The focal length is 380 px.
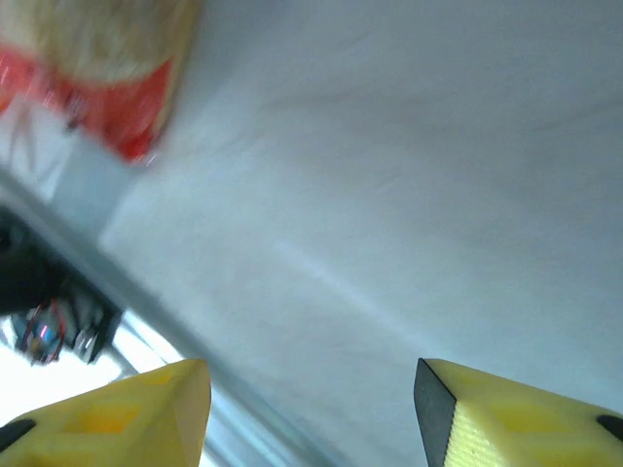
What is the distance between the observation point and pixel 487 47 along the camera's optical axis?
177mm

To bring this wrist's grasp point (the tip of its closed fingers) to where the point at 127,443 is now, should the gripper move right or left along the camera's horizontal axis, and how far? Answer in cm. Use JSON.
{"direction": "left", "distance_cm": 2.9}

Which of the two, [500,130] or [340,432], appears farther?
[340,432]

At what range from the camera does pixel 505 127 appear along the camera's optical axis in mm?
178

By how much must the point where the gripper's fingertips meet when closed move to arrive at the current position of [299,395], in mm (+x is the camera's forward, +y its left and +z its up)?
(157, 7, -70)

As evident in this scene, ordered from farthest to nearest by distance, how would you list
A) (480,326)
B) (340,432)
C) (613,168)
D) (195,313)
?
(195,313)
(340,432)
(480,326)
(613,168)

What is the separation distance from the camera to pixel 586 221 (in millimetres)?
168

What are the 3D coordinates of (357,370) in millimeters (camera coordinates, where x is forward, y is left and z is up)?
(228, -30, -81)

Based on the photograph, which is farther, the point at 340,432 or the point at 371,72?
the point at 340,432

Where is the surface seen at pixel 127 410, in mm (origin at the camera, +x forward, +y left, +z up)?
(70, 33, -32)

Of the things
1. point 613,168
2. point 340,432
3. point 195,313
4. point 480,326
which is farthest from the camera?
point 195,313

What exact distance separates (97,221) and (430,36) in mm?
290

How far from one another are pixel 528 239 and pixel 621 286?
0.134 feet

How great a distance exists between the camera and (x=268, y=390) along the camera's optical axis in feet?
0.859

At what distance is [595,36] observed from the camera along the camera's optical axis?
159 millimetres

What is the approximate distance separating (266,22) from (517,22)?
137 mm

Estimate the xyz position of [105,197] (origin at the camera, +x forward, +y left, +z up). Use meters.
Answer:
(0.316, 0.168, 0.032)

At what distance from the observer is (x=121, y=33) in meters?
0.257

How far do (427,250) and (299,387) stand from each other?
12.4 centimetres

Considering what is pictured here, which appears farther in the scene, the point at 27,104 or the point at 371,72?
the point at 27,104

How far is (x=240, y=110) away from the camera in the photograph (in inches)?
9.64

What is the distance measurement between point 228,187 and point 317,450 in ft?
0.603

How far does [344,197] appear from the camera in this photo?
219mm

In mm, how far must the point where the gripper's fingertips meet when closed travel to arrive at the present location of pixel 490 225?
134

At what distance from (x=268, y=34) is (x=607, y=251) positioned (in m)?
0.211

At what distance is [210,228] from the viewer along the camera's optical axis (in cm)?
26.8

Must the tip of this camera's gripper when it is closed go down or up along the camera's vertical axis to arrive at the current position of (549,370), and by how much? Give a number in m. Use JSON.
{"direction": "down", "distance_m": 0.030}
